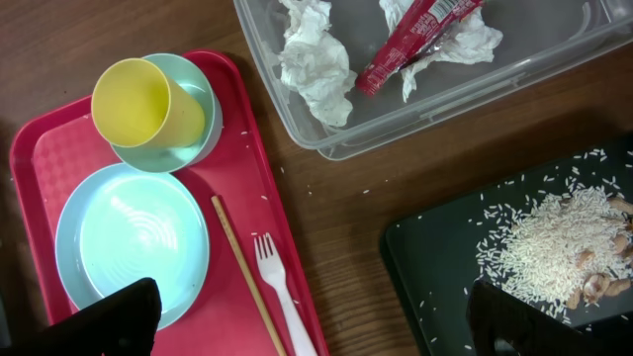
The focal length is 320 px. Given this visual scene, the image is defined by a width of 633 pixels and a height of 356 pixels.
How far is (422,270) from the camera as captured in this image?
31.2 centimetres

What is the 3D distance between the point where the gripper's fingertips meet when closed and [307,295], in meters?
0.239

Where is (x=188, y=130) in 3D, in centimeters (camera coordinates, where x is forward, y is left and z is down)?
(29.8, 11.7, -4.4)

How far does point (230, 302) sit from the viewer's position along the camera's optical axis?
34.0cm

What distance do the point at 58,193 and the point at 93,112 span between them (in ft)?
0.571

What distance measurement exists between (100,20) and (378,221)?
398mm

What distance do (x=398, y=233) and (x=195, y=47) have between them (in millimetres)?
299

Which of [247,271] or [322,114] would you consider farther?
[247,271]

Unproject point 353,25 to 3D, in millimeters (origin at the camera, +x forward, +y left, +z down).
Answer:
(332, -41, -157)

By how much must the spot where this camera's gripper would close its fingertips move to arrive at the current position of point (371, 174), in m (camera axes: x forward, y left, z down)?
(0.230, -0.058, -0.037)

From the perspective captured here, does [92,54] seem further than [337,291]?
Yes

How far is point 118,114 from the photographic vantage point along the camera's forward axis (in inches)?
11.33

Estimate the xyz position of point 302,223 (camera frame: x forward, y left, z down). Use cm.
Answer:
(33.3, 1.2, 4.9)

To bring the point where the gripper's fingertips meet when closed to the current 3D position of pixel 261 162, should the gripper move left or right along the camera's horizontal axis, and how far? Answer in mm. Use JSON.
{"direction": "left", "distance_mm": 55}

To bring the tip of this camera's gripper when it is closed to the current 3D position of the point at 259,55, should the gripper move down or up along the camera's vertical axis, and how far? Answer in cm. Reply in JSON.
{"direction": "up", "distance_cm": 12.5}

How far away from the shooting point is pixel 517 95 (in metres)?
0.307

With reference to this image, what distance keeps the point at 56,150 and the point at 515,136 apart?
0.507 metres

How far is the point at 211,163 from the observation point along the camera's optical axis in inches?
13.73

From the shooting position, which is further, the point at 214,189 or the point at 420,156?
the point at 214,189

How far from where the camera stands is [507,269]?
0.300m

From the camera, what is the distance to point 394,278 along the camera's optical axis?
316 mm

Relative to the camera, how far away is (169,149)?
319mm

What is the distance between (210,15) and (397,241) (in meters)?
0.318

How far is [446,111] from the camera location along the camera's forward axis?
313 mm

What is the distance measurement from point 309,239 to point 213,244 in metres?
0.104
